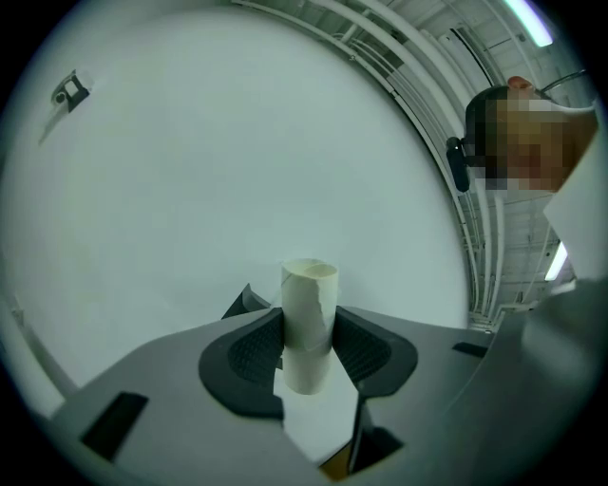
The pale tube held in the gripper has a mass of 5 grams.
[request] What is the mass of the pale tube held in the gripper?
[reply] 5 grams
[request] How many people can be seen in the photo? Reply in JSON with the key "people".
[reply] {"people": 1}
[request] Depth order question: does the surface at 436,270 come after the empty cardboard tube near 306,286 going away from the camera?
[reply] Yep.
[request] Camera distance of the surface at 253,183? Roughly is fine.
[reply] 28 centimeters.
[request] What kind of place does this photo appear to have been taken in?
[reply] It is an indoor space with a large plain white surface and a ceiling with exposed pipes and strip lights.
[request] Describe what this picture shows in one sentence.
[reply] A gripper with dark fingers holds a pale hollow tube in front of a white surface, while a person with a pixelated face is at the right.
